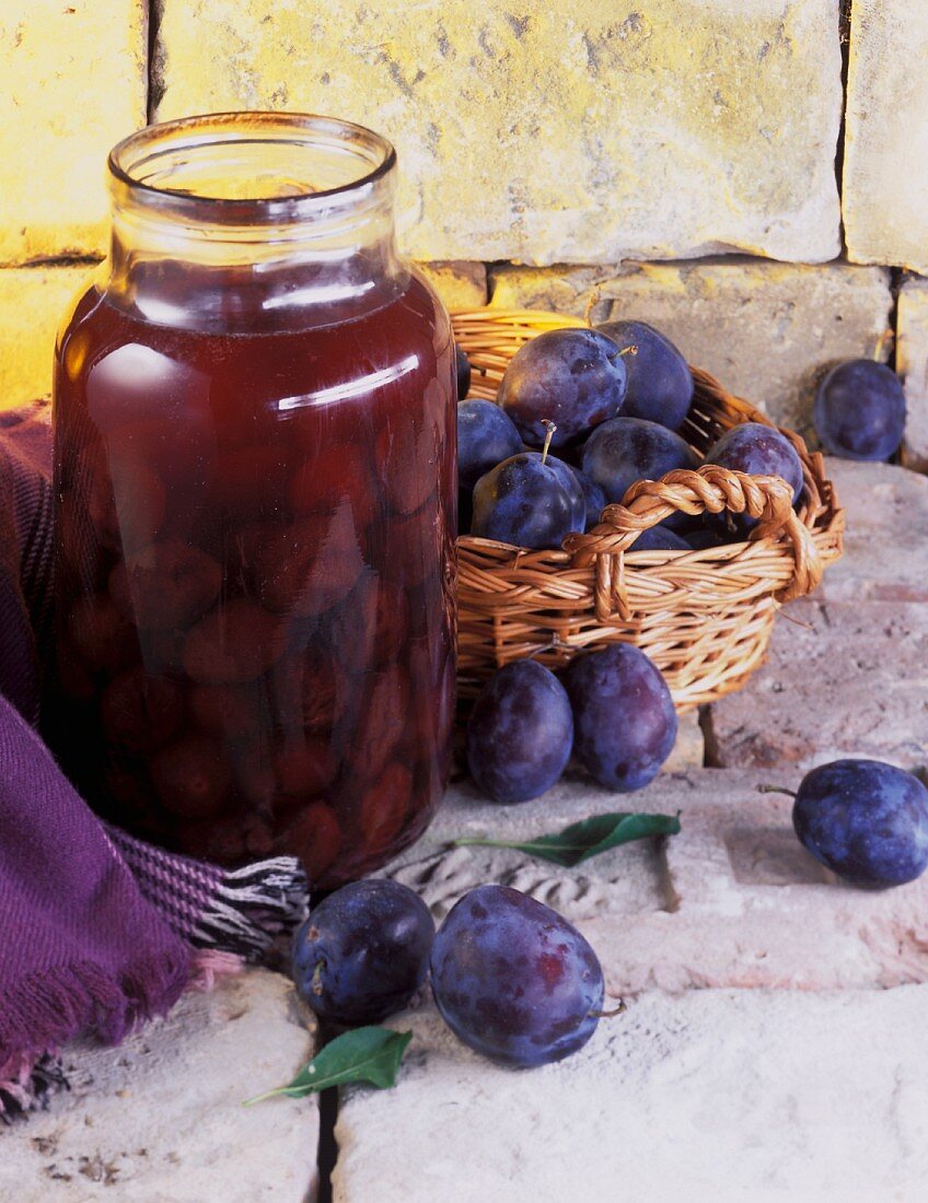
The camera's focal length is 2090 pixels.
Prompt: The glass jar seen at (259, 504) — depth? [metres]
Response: Around 0.586 m

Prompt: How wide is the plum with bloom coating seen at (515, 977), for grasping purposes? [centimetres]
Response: Around 4.5 cm

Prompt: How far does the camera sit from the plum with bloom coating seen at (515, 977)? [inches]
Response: Around 23.2 in

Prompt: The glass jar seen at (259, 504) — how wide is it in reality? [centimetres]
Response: Around 11.3 cm

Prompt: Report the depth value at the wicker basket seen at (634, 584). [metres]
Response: Around 0.702 m

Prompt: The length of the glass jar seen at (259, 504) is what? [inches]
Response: Around 8.4 in

